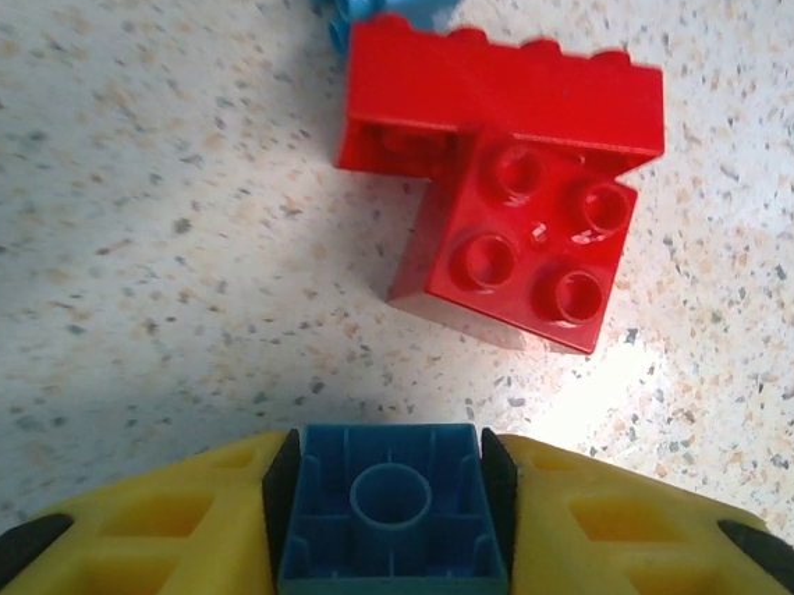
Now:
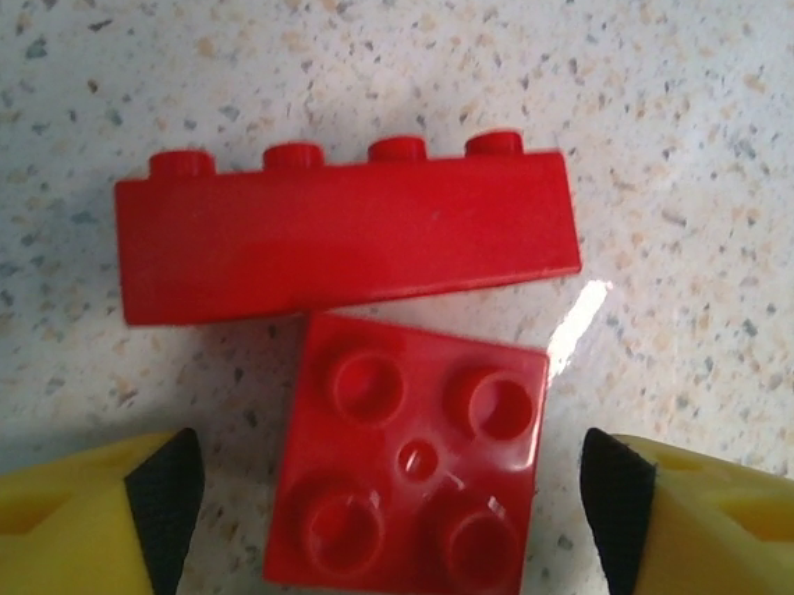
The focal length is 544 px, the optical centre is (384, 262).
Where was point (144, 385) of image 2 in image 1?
[306, 206]
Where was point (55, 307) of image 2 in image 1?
[253, 138]
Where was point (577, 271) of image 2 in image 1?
[661, 152]
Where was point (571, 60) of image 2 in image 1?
[664, 34]
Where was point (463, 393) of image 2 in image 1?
[580, 194]
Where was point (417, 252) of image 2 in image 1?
[550, 112]
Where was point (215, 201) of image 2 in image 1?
[420, 47]
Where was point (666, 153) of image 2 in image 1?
[730, 120]
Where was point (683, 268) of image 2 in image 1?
[732, 212]
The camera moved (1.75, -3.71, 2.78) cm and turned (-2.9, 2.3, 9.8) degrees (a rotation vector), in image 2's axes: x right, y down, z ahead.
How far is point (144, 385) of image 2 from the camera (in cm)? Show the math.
Same point in image 1: (306, 206)
Lens distortion: small
Without the rotation = (306, 206) rotated by (2.9, -2.3, -9.8) degrees = (272, 194)
Parallax in y = 194 − 385 = -191 px
Pixels from centre = 194 − 262 = -68 px
Depth = (focal length × move down − pixels from centre × move ahead) ÷ parallax = (544 × (-3.71) − (-68) × 2.78) ÷ (-191) = (-2018.24 − (-189.04)) ÷ (-191) = -1829.2 ÷ (-191) = 9.6 cm
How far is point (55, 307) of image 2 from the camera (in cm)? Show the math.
Same point in image 1: (253, 138)
Lens distortion: small
Without the rotation = (253, 138) rotated by (2.9, -2.3, -9.8) degrees = (206, 134)
Parallax in y = 134 − 307 = -173 px
Pixels from centre = 134 − 262 = -128 px
Depth = (focal length × move down − pixels from centre × move ahead) ÷ parallax = (544 × (-3.71) − (-128) × 2.78) ÷ (-173) = (-2018.24 − (-355.84)) ÷ (-173) = -1662.4 ÷ (-173) = 9.6 cm
